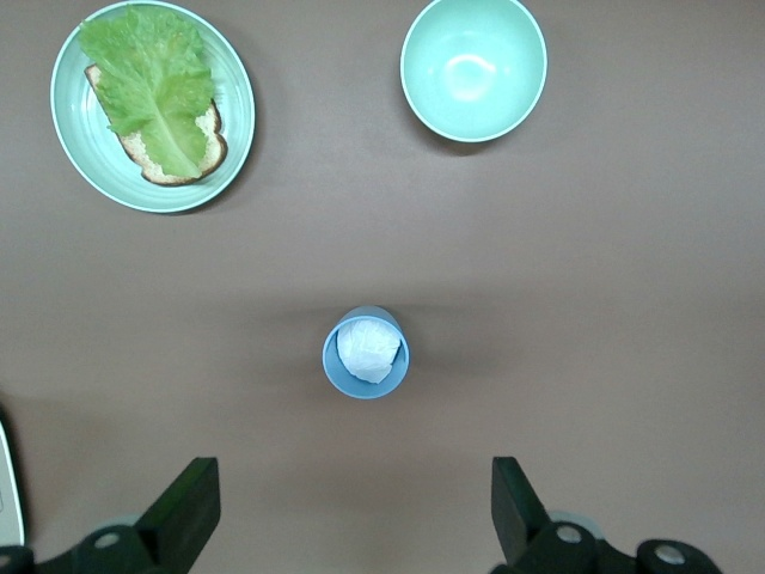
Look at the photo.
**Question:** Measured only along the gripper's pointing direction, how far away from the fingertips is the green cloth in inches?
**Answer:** not in view

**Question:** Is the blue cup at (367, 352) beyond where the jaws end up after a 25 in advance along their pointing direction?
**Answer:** no

